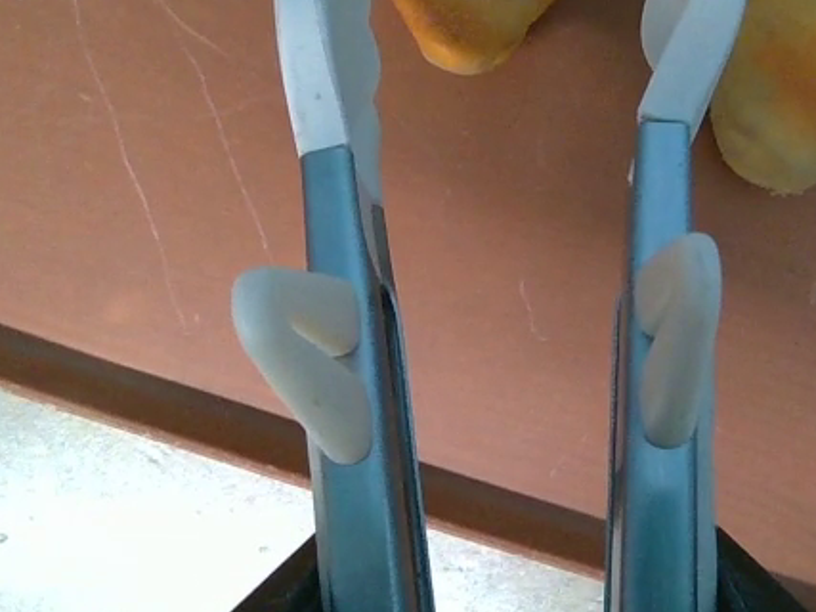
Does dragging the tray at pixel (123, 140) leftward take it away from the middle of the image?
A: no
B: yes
B

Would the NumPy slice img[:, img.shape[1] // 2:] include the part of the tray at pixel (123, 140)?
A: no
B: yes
A

